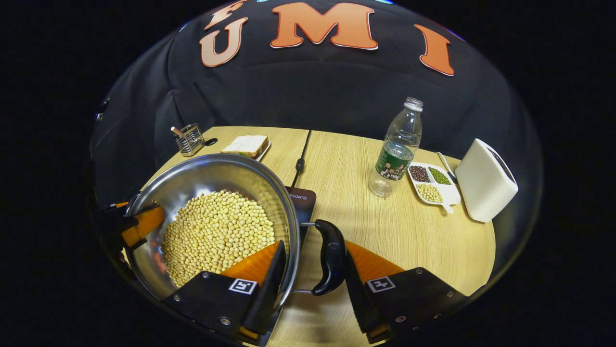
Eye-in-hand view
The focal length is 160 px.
The depth of the point at (422,266) is 17.9 cm.
Measured from the camera, the farther of the point at (257,85) and the point at (313,170) is the point at (257,85).
The camera sees the point at (381,179) at a depth of 28.7 cm.
Of the point at (428,180) and the point at (305,263), the one nearer the lens is the point at (305,263).
From where the picture was taken, the point at (376,125) is about 54.6 cm away.
The vector from the point at (257,85) to the point at (381,179) has a length of 58.0 cm.
